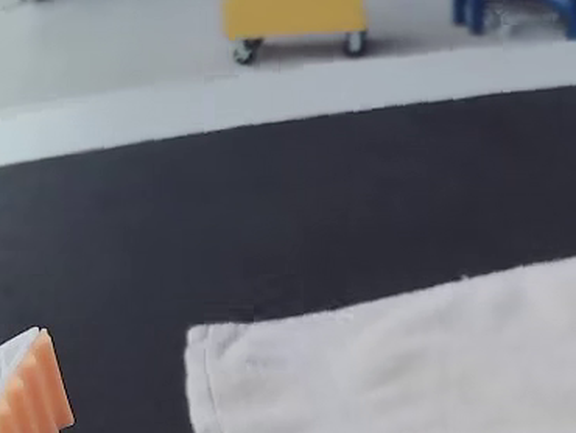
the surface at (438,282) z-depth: 22.5 inches.
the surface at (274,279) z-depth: 23.5 inches.
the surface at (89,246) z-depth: 26.4 inches.
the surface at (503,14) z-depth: 169.7 inches.
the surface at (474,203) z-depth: 26.6 inches.
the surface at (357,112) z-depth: 35.8 inches.
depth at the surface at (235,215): 27.5 inches.
